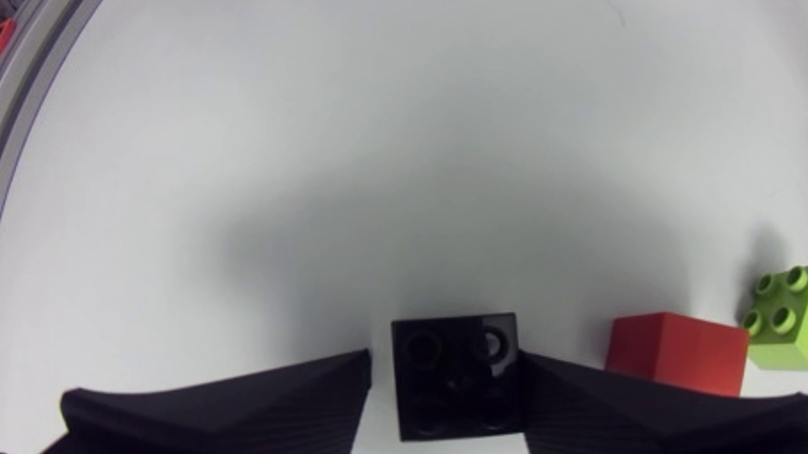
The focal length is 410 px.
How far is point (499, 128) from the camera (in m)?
0.131
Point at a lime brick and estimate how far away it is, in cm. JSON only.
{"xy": [789, 304], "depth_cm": 9.7}
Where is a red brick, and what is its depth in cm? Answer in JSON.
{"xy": [677, 353], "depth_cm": 8.6}
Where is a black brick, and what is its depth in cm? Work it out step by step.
Location: (453, 376)
Endpoints: (394, 382), (517, 373)
Size in the image = √((517 - 394)² + (382 - 373)²) = 123 px
Actual size ≈ 3.5 cm
Depth = focal length · actual size / size in the image = 410 · 3.5 / 123 = 11.7 cm
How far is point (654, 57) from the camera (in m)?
0.140
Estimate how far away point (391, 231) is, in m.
0.123
